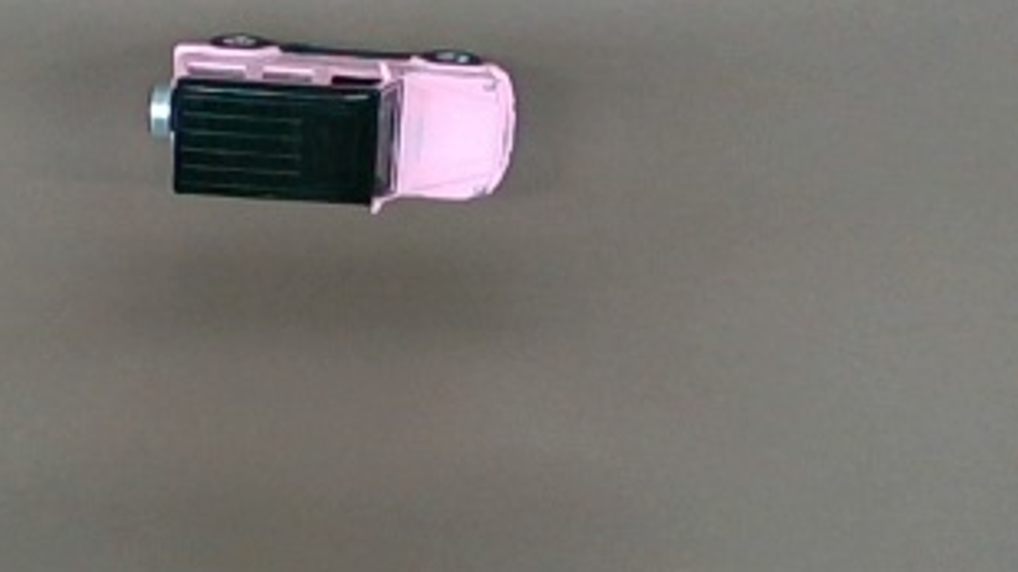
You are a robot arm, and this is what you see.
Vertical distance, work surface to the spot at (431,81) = 6 cm
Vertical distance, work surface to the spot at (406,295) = 0 cm
